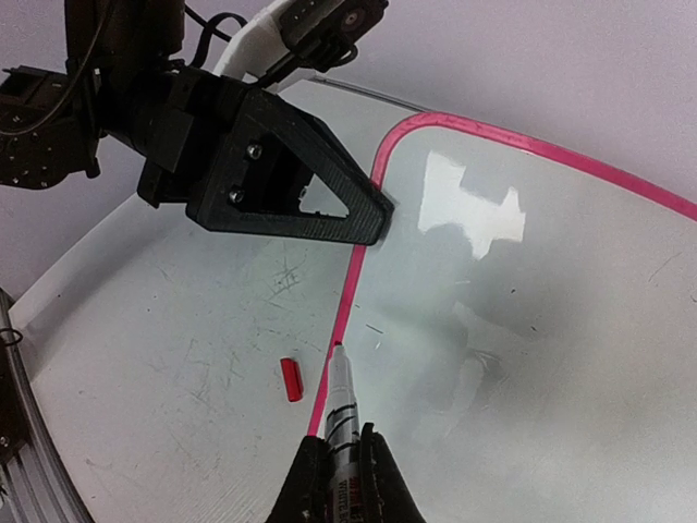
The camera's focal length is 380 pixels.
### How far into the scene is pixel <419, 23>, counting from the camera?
50cm.

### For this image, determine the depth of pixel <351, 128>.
58cm.

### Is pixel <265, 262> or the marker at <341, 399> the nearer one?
The marker at <341, 399>.

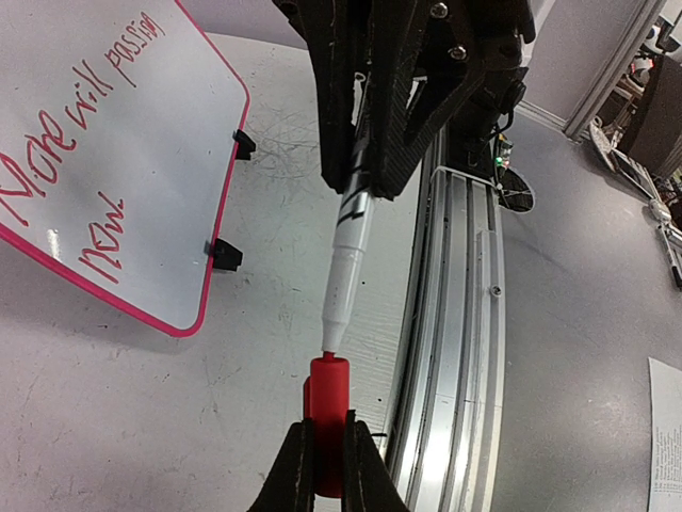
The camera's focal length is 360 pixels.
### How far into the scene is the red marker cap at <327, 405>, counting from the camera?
9cm.

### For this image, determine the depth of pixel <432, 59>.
12cm.

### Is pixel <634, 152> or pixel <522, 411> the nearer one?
Pixel <522, 411>.

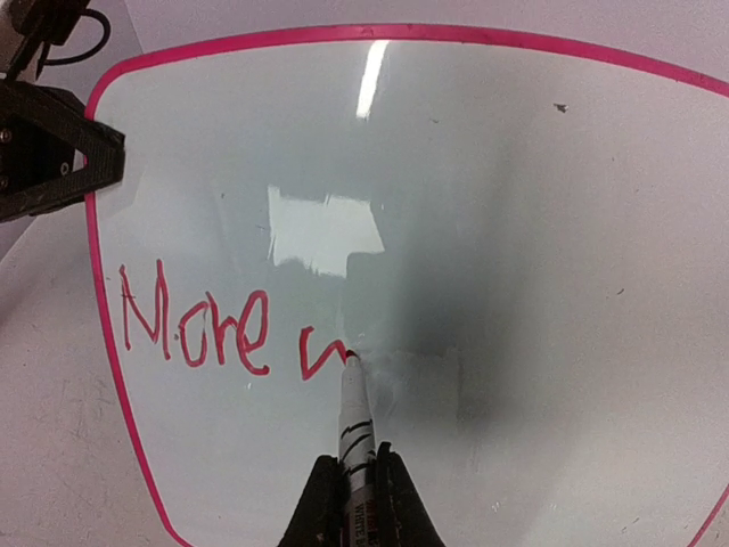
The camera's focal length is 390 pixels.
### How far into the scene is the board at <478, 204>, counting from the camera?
12cm.

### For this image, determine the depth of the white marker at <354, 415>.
11cm.

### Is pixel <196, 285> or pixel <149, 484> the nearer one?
Pixel <196, 285>.

